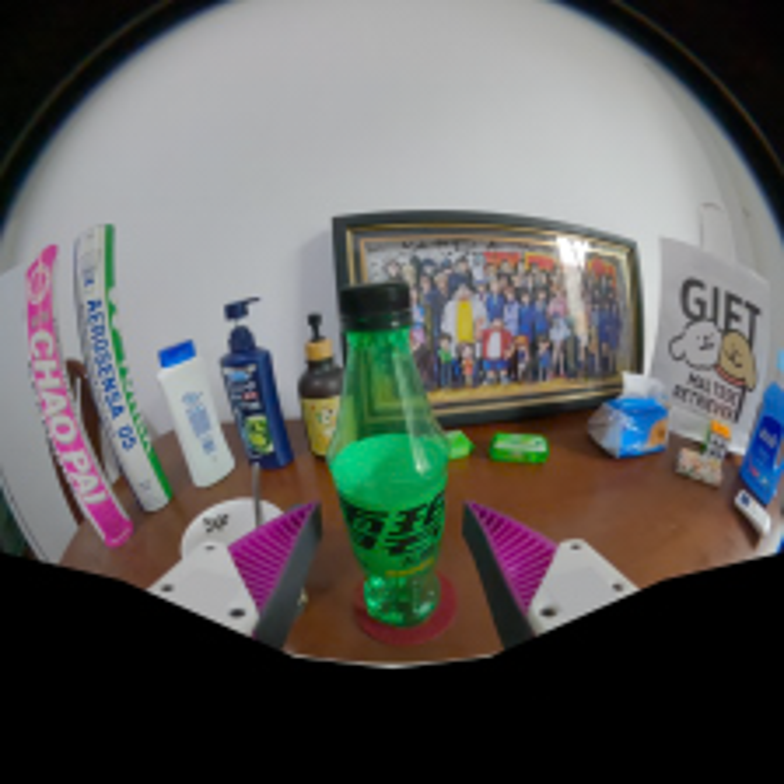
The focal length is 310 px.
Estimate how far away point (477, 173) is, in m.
0.44
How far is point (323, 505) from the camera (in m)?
0.35
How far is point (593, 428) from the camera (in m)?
0.42
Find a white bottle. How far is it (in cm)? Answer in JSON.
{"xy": [183, 379], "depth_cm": 33.2}
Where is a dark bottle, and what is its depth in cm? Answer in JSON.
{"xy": [320, 386], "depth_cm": 39.2}
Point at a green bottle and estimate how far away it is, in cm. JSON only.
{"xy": [386, 456], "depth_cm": 12.7}
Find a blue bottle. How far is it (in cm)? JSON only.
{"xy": [250, 376], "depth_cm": 36.3}
